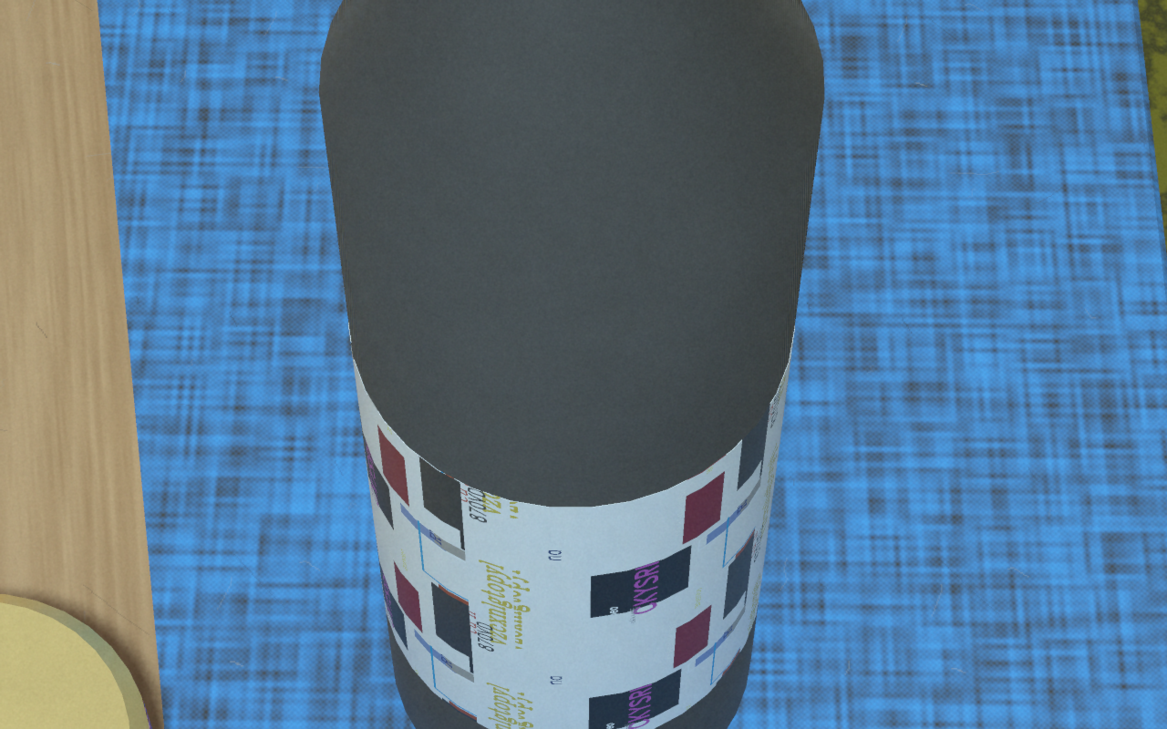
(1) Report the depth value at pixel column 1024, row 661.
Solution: 692 mm.
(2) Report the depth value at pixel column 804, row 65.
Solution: 486 mm.
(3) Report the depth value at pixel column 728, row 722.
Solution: 680 mm.
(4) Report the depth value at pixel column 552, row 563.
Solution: 559 mm.
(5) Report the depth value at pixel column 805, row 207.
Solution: 503 mm.
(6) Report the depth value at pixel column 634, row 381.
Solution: 500 mm.
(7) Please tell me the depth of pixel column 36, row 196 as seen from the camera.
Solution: 760 mm.
